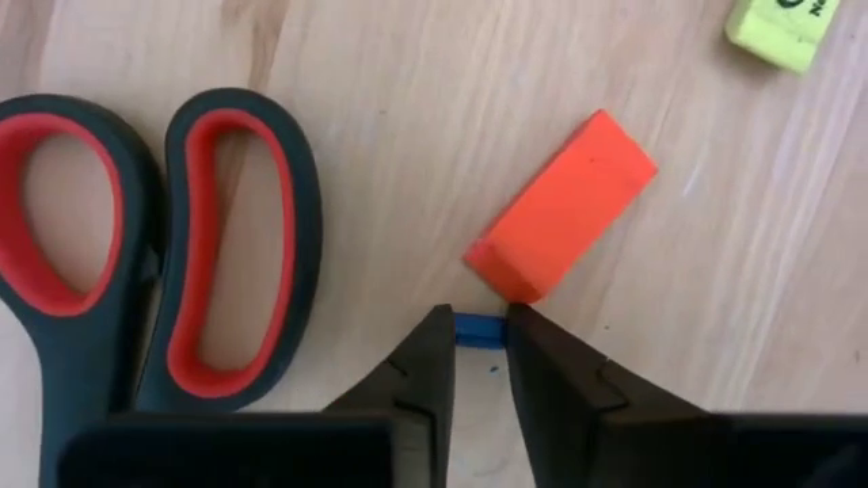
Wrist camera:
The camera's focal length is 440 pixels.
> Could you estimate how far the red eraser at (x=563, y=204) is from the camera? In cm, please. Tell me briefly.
The z-distance from the camera to the red eraser at (x=563, y=204) is 9.7 cm.
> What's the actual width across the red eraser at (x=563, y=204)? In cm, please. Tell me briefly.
Edge to edge, the red eraser at (x=563, y=204) spans 2.0 cm.
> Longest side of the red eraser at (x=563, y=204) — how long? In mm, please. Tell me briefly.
Measured end to end, the red eraser at (x=563, y=204) is approximately 45 mm.
